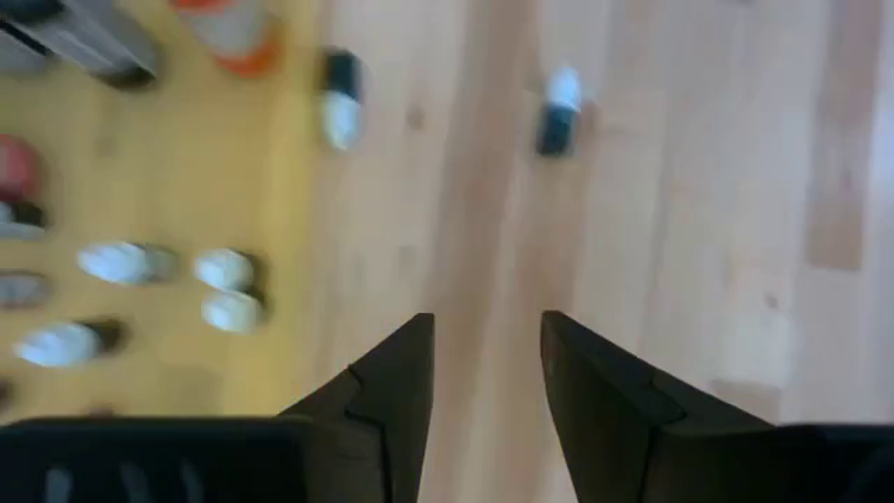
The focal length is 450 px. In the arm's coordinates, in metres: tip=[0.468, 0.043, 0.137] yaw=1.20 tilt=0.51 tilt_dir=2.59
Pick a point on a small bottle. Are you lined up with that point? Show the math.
Small bottle: at (122, 263)
Where the gripper would land: (445, 329)
Offset right in the picture ≈ -0.145 m
Offset up in the picture ≈ 0.030 m
Picture right, in the arm's axes = (cos(yaw), sin(yaw)) = (cos(1.20), sin(1.20)) = (0.362, 0.932)
Picture up, in the arm's axes = (-sin(yaw), cos(yaw)) = (-0.932, 0.362)
Move = offset right * picture right + offset up * picture up = -0.145 * (0.362, 0.932) + 0.030 * (-0.932, 0.362) = (-0.080, -0.124) m
New position = tip + move = (0.468, 0.043) + (-0.080, -0.124) = (0.388, -0.081) m
Length of the move = sqrt((-0.080)^2 + (-0.124)^2) = 0.148 m
Lined up (within 0.02 m)? 0.148 >= 0.02, so no
